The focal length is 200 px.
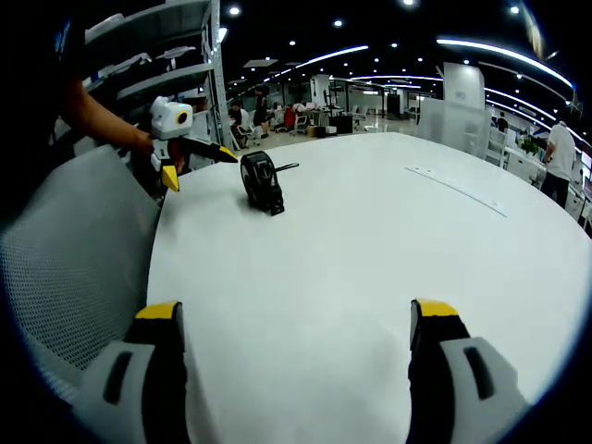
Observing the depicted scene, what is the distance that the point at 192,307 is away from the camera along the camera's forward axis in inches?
6.45

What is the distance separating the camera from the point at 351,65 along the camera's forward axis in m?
4.63

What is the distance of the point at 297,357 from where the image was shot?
0.407 ft

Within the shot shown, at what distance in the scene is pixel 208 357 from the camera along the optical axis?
0.12 meters

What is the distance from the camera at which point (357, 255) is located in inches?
8.34

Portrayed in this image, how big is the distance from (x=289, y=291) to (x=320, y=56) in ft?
19.27

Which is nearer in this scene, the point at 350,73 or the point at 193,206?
the point at 193,206

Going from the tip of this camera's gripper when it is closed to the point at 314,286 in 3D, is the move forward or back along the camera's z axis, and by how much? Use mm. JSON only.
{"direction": "forward", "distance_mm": 57}

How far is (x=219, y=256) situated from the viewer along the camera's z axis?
228 millimetres

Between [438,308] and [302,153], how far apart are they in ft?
1.96

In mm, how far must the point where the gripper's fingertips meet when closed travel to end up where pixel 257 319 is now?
56

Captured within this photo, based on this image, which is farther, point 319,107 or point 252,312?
point 319,107

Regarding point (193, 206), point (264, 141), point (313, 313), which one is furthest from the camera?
point (264, 141)

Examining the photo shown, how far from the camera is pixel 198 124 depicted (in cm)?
105.3

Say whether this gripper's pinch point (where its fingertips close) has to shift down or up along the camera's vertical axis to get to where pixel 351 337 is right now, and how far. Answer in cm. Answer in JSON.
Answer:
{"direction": "down", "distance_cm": 3.1}

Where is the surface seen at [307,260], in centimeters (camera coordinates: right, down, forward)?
(0.9, 4.2, 21.4)

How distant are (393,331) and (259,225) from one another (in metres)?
0.22

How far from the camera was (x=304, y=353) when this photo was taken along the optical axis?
0.414 ft

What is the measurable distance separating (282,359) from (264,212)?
22.7 cm

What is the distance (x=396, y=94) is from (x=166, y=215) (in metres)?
6.87

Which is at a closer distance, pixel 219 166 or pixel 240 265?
pixel 240 265

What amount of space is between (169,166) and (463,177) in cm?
69.3

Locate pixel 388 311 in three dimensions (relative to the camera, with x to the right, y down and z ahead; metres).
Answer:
(0.079, 0.080, 0.149)

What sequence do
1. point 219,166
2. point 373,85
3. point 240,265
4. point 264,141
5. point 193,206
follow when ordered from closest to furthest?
point 240,265 < point 193,206 < point 219,166 < point 264,141 < point 373,85

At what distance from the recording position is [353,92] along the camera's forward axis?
15.798ft

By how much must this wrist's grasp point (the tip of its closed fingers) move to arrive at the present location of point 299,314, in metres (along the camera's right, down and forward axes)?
(-0.004, 0.019, 0.033)

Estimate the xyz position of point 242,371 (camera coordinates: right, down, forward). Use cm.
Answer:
(-4.3, 11.5, 11.4)
